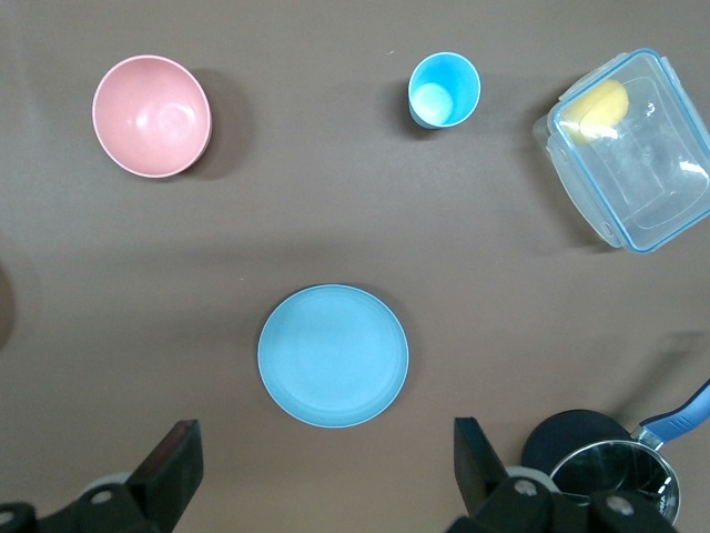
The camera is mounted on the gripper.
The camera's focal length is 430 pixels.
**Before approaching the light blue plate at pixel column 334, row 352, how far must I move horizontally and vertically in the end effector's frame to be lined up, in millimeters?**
17 mm to the left / 104 mm down

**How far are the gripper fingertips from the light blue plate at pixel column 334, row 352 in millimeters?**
427 mm

